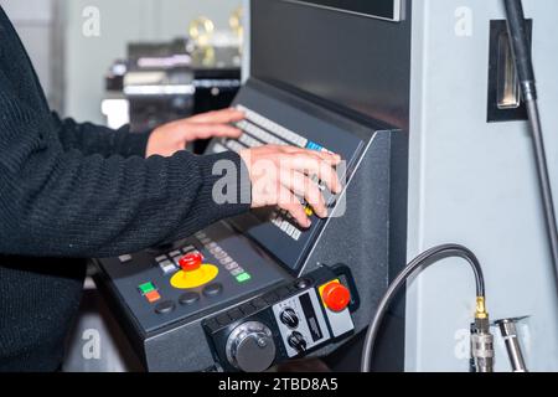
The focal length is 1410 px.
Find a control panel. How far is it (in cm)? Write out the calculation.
Position in the image: (265, 254)
Edges: (149, 369), (397, 133)
Apparent size = √((397 − 149)² + (369 − 133)²) = 342 px
Actual size ≈ 53.0 cm
Depth = focal length × actual size / apparent size = 1410 × 53.0 / 342 = 218.5 cm
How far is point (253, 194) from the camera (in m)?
2.126
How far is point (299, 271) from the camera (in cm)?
216.3
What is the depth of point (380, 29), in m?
2.204
